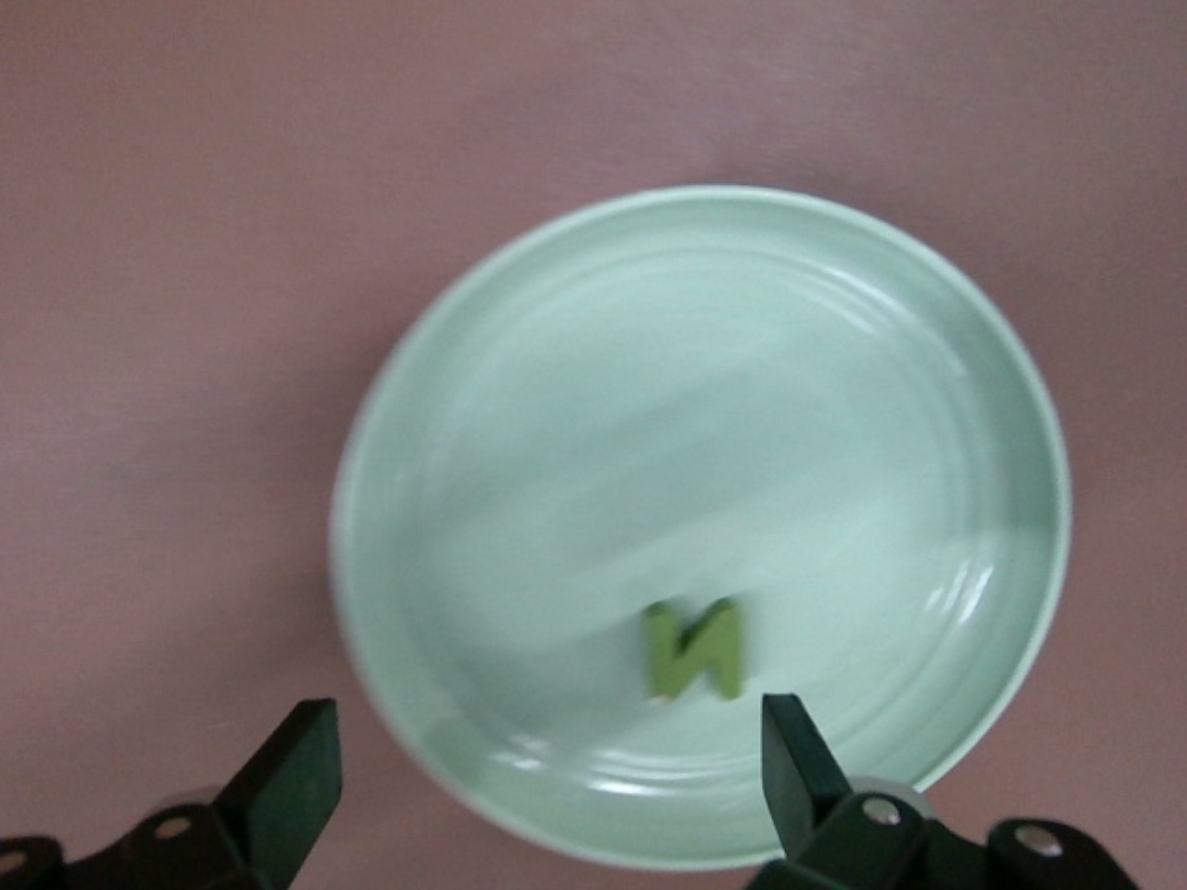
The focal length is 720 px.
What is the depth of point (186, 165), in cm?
19.1
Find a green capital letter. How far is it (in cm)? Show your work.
Pixel: (711, 644)
Endpoints: (650, 653), (740, 648)
Span in pixels = sqrt((740 - 650)^2 + (653 - 648)^2) = 90 px
Physical span ≈ 2.8 cm
Depth = focal length * physical span / span in pixels = 720 * 2.8 / 90 = 22.4 cm
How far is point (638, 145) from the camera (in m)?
0.192
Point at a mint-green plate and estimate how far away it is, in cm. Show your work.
Pixel: (694, 397)
Endpoints: (361, 673), (1036, 370)
Span in pixels = sqrt((1036 - 361)^2 + (673 - 370)^2) = 740 px
Physical span ≈ 19.6 cm
Depth = focal length * physical span / span in pixels = 720 * 19.6 / 740 = 19.1 cm
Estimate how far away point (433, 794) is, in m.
0.242
